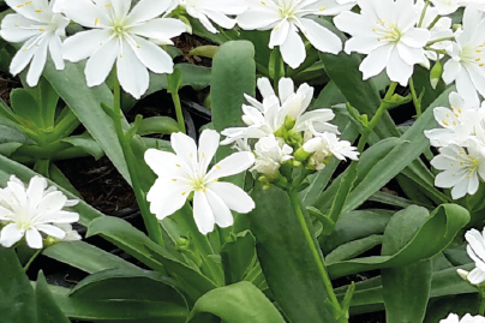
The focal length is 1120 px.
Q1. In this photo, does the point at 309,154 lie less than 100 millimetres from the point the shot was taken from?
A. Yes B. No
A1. B

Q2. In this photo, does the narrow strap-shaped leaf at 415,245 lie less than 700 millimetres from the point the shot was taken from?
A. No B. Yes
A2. B

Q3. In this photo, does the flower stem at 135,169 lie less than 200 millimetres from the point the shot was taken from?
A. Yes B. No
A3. B

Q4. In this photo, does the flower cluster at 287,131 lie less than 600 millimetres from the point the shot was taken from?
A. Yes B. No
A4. A

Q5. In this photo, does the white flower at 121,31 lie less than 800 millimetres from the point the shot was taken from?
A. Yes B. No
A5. A

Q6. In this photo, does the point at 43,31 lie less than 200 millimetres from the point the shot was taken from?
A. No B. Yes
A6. A

